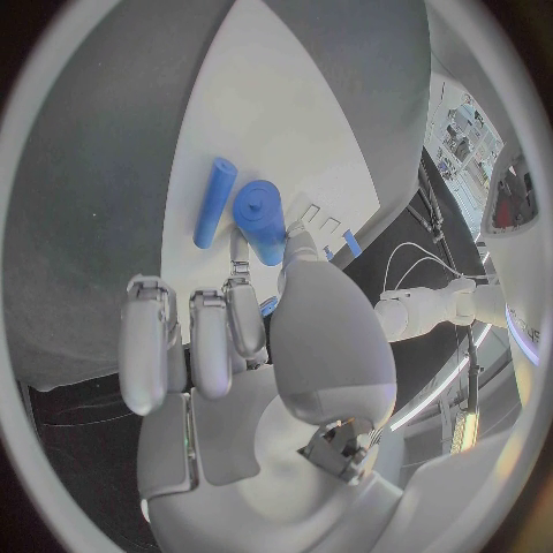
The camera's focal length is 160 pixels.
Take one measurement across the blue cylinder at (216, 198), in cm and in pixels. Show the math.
Actual span ≈ 4.8 cm
Edge pixels: (202, 248), (227, 161)
Span in the image = √((227 − 202)² + (248 − 161)²) = 91 px
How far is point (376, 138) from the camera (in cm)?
12.3
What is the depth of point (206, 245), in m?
0.100
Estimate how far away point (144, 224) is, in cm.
8.1
